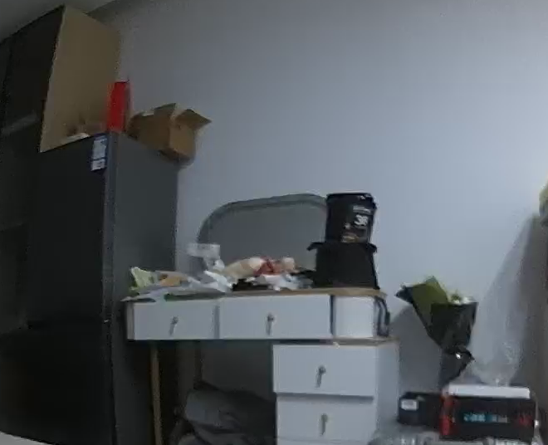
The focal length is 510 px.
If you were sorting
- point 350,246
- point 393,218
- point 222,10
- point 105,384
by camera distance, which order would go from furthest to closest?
point 222,10 → point 393,218 → point 105,384 → point 350,246

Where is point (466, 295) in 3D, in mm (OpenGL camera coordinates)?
(660, -233, -1669)

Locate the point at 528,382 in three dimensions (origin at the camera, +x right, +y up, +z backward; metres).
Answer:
(0.921, -0.535, -1.618)

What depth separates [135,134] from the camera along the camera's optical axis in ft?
7.78

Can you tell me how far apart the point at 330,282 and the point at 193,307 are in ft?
1.53

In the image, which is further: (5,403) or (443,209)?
(5,403)

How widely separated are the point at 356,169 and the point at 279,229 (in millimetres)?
395

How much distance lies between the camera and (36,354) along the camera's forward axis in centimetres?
202.5

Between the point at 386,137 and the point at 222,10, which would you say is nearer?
the point at 386,137

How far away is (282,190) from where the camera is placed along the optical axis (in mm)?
2175

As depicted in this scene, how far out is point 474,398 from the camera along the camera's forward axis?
3.656ft

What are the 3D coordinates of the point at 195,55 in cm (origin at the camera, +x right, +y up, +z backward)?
(-40.4, 88.1, -253.3)

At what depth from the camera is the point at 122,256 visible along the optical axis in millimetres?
1976

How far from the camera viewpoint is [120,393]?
1833 millimetres

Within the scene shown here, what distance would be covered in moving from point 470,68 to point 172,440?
1.91 m

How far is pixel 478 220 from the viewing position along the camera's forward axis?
183.1cm

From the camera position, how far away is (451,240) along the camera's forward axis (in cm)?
185.9

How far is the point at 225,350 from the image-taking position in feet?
6.95

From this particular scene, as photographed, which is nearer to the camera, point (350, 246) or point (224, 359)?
point (350, 246)

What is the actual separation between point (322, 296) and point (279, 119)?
100.4 centimetres

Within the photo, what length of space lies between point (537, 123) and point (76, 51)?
7.147 ft

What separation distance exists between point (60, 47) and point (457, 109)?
6.185 feet

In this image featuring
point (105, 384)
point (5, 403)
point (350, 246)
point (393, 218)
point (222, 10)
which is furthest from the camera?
point (222, 10)
